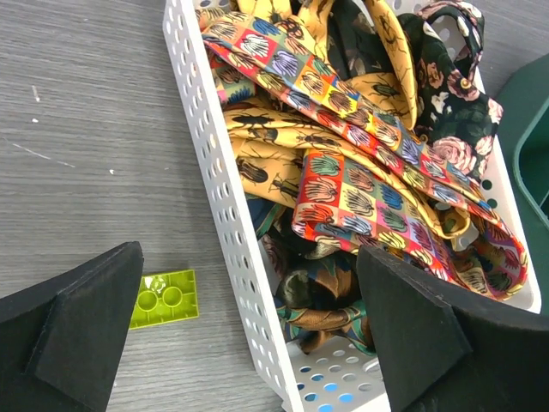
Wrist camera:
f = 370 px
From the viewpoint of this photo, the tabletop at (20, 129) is 223 mm away.
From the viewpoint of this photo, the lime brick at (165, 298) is 239 mm away.
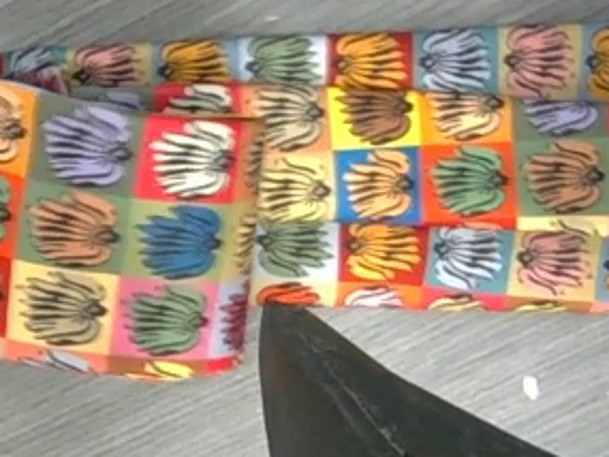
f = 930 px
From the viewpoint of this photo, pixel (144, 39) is 237 mm away.
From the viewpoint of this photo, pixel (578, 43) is 251 mm away.
